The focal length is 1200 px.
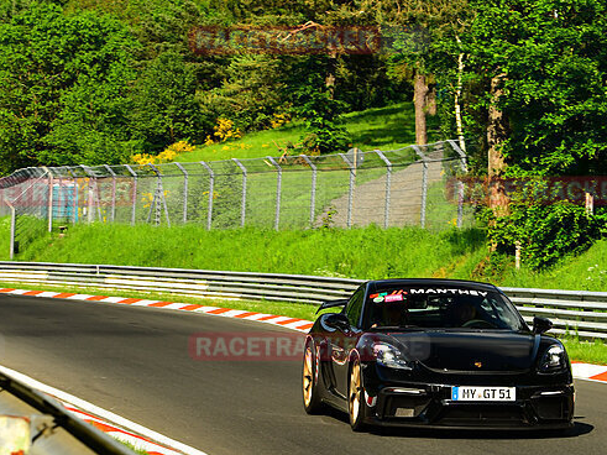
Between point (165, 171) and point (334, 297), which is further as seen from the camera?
point (165, 171)

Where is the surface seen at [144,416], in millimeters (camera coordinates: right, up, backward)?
(-1559, -1843, -11754)

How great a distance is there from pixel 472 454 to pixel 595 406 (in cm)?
376

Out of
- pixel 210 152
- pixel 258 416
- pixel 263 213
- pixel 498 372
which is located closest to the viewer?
pixel 498 372

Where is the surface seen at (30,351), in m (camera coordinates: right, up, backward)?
(-4.21, -1.91, -18.52)

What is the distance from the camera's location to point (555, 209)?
82.1 ft

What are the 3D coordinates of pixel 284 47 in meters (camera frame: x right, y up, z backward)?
(-1.07, 10.41, -69.46)

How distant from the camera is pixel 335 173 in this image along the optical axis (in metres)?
36.8

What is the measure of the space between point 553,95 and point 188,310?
38.0 feet

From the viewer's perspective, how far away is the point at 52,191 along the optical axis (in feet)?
180

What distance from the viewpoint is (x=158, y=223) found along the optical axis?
46757 mm

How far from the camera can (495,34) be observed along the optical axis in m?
25.3

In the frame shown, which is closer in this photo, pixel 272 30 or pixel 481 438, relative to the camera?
pixel 481 438

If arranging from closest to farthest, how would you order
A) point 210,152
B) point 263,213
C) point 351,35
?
point 263,213
point 351,35
point 210,152

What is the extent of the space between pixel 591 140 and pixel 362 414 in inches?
607

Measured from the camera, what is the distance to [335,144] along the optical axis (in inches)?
2688

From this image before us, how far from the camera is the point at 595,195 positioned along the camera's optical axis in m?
24.9

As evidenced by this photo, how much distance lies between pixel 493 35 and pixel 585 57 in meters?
2.11

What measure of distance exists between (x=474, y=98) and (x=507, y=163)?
1724mm

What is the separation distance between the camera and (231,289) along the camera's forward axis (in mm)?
34461

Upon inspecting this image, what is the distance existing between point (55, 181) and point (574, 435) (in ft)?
153

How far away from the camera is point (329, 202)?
3762 cm
